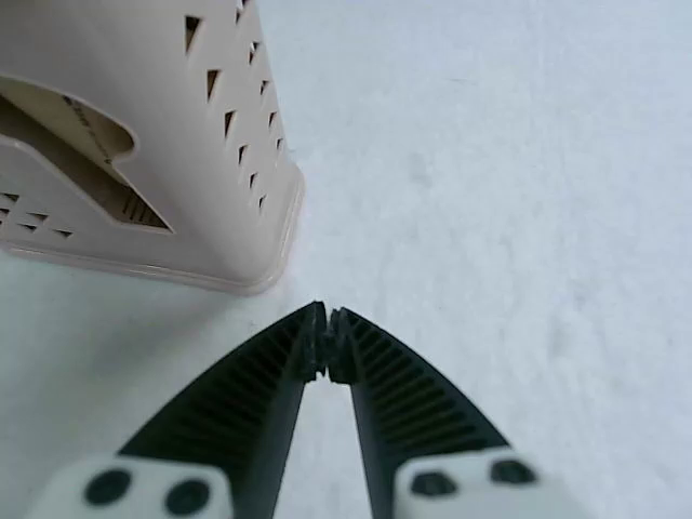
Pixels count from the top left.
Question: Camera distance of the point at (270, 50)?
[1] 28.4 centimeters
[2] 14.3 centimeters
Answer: 1

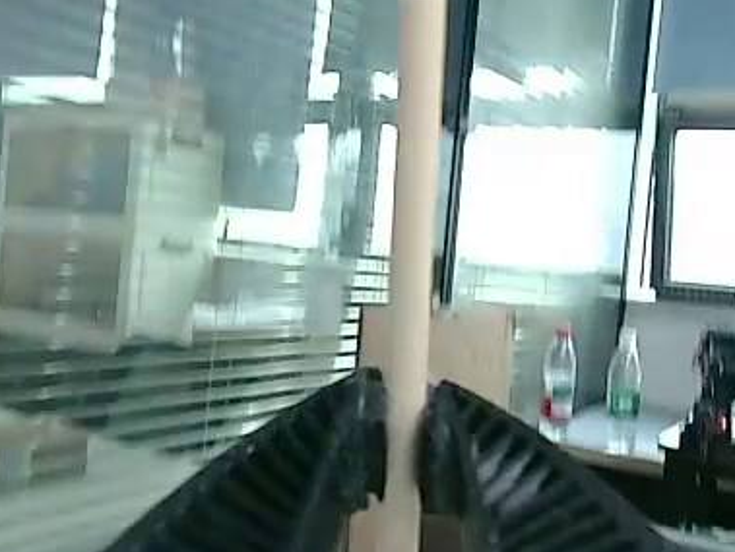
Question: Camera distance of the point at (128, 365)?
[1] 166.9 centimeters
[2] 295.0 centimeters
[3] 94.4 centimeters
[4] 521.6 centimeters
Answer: 3

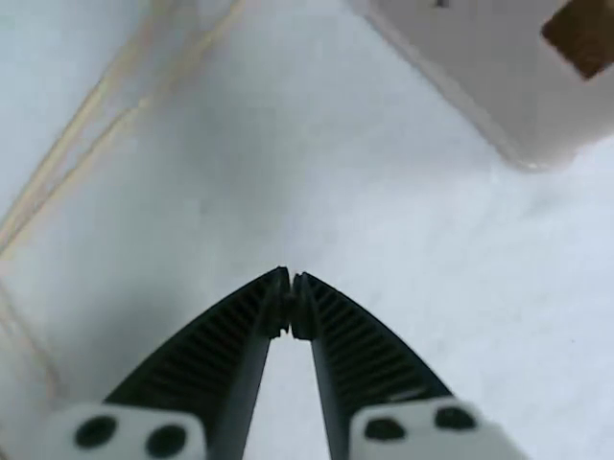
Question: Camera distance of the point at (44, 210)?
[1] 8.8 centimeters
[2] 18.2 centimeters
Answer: 2

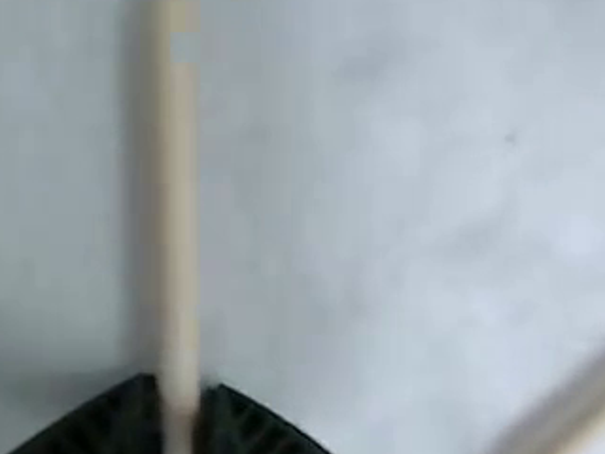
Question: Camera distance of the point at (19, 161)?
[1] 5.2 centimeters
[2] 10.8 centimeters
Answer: 2

